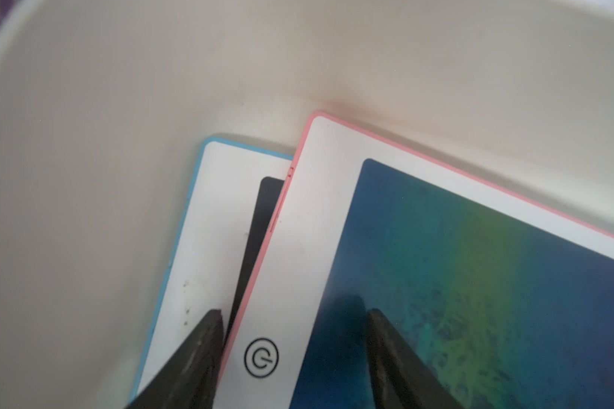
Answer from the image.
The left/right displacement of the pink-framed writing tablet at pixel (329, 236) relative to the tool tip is 13 mm right.
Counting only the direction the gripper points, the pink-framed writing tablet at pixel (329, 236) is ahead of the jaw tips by 19 mm.
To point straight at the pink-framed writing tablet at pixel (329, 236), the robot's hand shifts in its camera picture up.
